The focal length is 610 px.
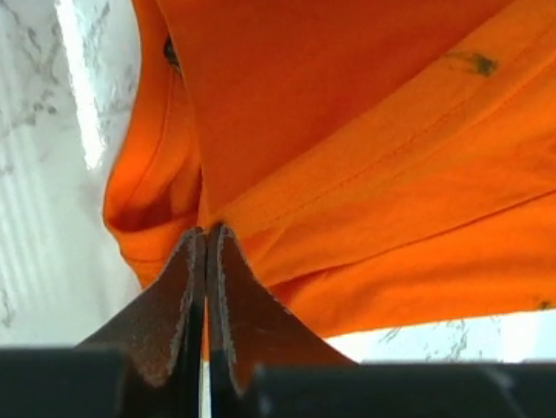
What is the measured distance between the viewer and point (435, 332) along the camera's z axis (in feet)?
1.045

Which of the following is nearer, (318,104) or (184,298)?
(184,298)

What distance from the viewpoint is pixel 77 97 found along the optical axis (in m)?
0.223

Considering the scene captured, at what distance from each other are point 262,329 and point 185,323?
12 mm

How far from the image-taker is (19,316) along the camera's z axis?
0.876 feet

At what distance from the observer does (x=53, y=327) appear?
0.898 ft

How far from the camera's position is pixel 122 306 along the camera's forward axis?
0.275 meters

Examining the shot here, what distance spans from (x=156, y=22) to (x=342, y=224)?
11.3cm

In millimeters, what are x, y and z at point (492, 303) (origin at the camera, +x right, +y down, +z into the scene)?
(102, 45, 306)

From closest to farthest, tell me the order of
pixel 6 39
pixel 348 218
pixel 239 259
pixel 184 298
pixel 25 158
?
pixel 184 298 → pixel 239 259 → pixel 6 39 → pixel 25 158 → pixel 348 218

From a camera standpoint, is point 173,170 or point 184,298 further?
point 173,170

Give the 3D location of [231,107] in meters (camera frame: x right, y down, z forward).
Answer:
(-0.017, -0.036, 0.211)

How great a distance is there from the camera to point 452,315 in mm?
307

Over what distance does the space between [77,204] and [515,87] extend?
0.177 metres

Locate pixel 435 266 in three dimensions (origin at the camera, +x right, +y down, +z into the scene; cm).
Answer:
(7.2, 2.6, 29.0)

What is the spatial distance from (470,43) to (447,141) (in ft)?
0.117

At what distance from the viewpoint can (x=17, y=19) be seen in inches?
8.04

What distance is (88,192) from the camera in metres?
0.243

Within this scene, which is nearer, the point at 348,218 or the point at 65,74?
the point at 65,74

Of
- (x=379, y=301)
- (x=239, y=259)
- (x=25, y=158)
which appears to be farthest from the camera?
(x=379, y=301)

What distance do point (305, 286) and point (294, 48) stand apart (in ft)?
0.362

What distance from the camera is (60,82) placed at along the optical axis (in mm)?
219

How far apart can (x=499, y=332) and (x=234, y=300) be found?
26.1 cm
